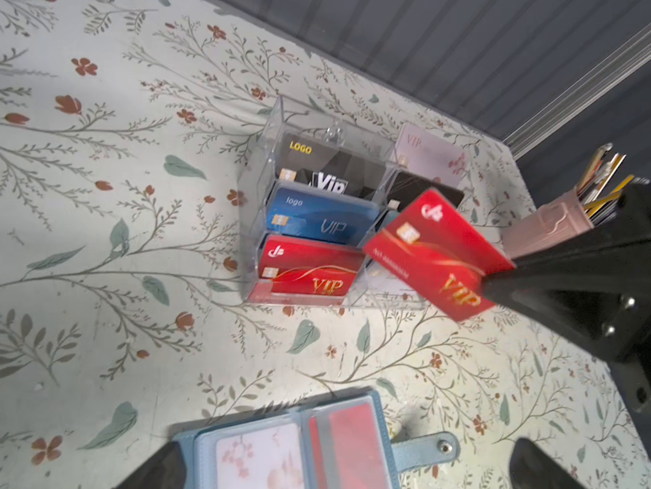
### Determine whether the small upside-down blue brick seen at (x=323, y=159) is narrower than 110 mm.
No small upside-down blue brick visible

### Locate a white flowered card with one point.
(x=263, y=484)

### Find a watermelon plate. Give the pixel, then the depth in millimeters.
Can't see any watermelon plate

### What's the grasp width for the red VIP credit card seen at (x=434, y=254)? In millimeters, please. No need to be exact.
50

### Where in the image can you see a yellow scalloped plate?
No yellow scalloped plate visible

